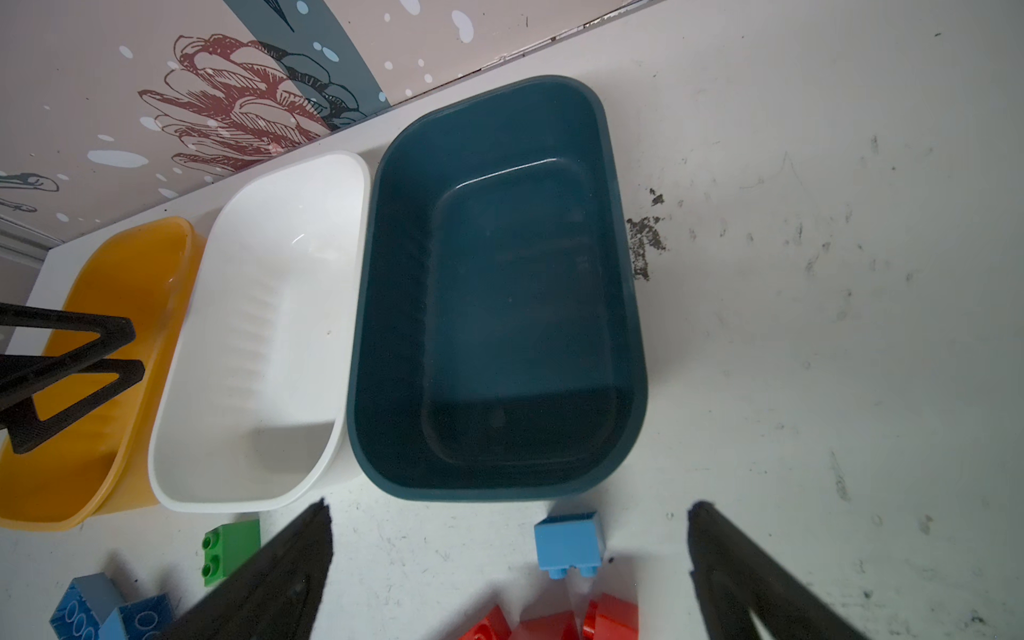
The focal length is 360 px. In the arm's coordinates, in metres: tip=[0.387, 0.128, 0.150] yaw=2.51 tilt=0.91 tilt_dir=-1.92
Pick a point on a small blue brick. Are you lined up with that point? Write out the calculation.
Small blue brick: at (568, 540)
Where the gripper would land if lowered straight down: (563, 501)
Gap right in the image ≈ -0.006 m
Gap up in the image ≈ -0.019 m
Image right, in the arm's axes = (cos(yaw), sin(yaw)) = (cos(2.51), sin(2.51)) = (-0.807, 0.590)
Image up, in the arm's axes = (-sin(yaw), cos(yaw)) = (-0.590, -0.807)
Move = gap right * image right + gap up * image up = -0.006 * (-0.807, 0.590) + (-0.019) * (-0.590, -0.807) = (0.016, 0.012) m
Goal = tip + move = (0.387, 0.128) + (0.016, 0.012) = (0.403, 0.140) m
Distance to move = sqrt(0.016^2 + 0.012^2) = 0.02000 m
Lined up (within 0.02 m)? 0.02000 >= 0.02, so no
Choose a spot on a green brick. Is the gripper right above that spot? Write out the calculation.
Green brick: at (230, 548)
Where the gripper would land if lowered straight down: (563, 501)
Gap right in the image ≈ -0.247 m
Gap up in the image ≈ -0.033 m
Image right, in the arm's axes = (cos(yaw), sin(yaw)) = (cos(2.51), sin(2.51)) = (-0.807, 0.590)
Image up, in the arm's axes = (-sin(yaw), cos(yaw)) = (-0.590, -0.807)
Move = gap right * image right + gap up * image up = -0.247 * (-0.807, 0.590) + (-0.033) * (-0.590, -0.807) = (0.219, -0.119) m
Goal = tip + move = (0.387, 0.128) + (0.219, -0.119) = (0.606, 0.009) m
Distance to move = sqrt(0.219^2 + (-0.119)^2) = 0.249 m
Lined up (within 0.02 m)? 0.249 >= 0.02, so no
